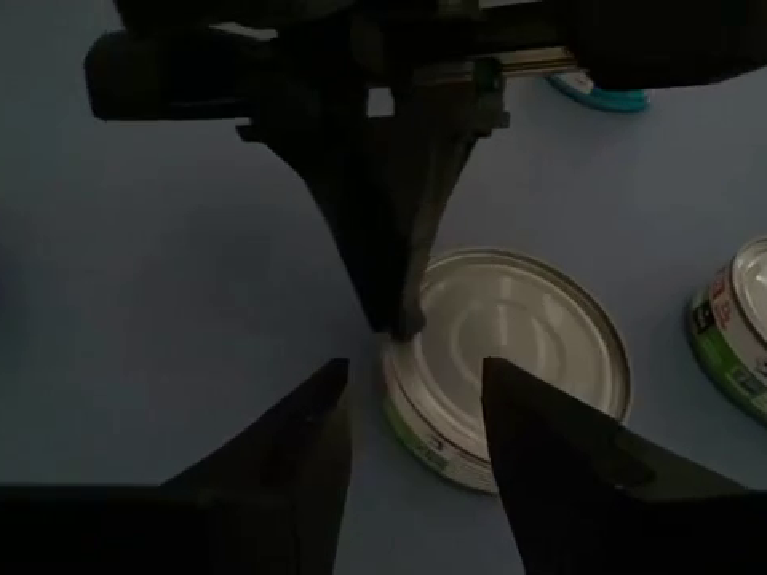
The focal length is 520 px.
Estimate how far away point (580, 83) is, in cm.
32.7
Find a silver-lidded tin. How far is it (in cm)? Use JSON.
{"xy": [515, 344], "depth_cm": 17.5}
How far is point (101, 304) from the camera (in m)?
0.201
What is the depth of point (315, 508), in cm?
6.7
